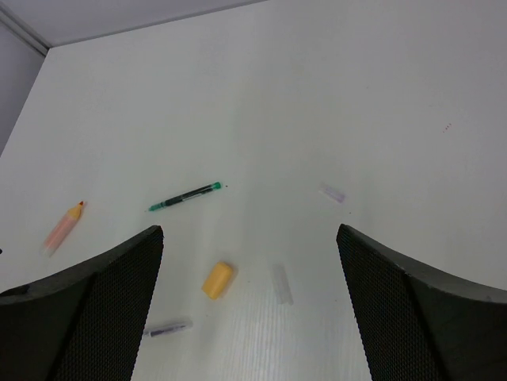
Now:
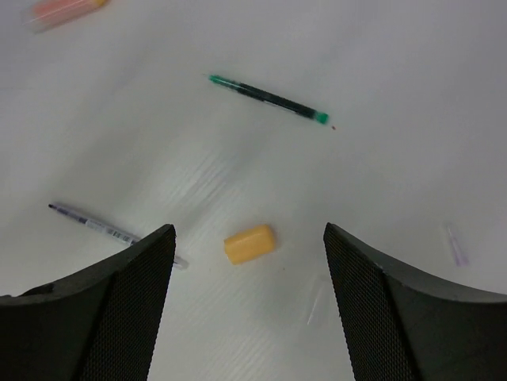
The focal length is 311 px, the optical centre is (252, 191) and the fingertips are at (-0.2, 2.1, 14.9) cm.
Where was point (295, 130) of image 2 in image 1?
[207, 202]
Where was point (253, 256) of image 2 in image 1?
[224, 286]
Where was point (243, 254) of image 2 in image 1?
[214, 287]
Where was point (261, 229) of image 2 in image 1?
[218, 266]
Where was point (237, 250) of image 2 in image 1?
[210, 287]
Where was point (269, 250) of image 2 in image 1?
[233, 277]
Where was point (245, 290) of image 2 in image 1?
[234, 311]
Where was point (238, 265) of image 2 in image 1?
[218, 298]
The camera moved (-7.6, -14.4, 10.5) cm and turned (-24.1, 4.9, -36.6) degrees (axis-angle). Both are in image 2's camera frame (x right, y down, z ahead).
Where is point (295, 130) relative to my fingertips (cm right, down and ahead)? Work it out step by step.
Same point in image 1: (207, 202)
Lens distortion: small
Corrected for the turn = (207, 202) rotated by (24.1, -4.9, 36.6) degrees = (222, 31)
Shift in y = 31 - 130 = -99 px
Pixels from centre = 31 - 191 = -160 px
Depth = (focal length × move down - pixels from centre × move ahead) / shift = (311 × (-14.4) - (-160) × 10.5) / (-99) = (-4478.4 - (-1680)) / (-99) = -2798.4 / (-99) = 28.3 cm
Right of the camera = (x - centre x) × depth / focal length = (295 - 252) × 28.3 / 311 = 3.9 cm
Down from the camera = (y - centre y) × depth / focal length = (130 - 191) × 28.3 / 311 = -5.6 cm
From the fingertips = (right, down, depth) - fingertips = (3.9, -5.6, 28.3) - (-0.2, 2.1, 14.9) = (4.1, -7.7, 13.4) cm
Between the fingers? no
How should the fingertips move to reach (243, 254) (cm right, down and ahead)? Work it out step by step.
Same point in image 1: (214, 287)
Lens distortion: small
Corrected for the turn = (214, 287) rotated by (24.1, -4.9, 36.6) degrees = (180, 112)
Shift in y = 112 - 254 = -142 px
Pixels from centre = 112 - 191 = -79 px
Depth = (focal length × move down - pixels from centre × move ahead) / shift = (311 × (-14.4) - (-79) × 10.5) / (-142) = (-4478.4 - (-829.5)) / (-142) = -3648.9 / (-142) = 25.7 cm
Right of the camera = (x - centre x) × depth / focal length = (243 - 252) × 25.7 / 311 = -0.7 cm
Down from the camera = (y - centre y) × depth / focal length = (254 - 191) × 25.7 / 311 = 5.2 cm
From the fingertips = (right, down, depth) - fingertips = (-0.7, 5.2, 25.7) - (-0.2, 2.1, 14.9) = (-0.5, 3.1, 10.8) cm
Between the fingers? no
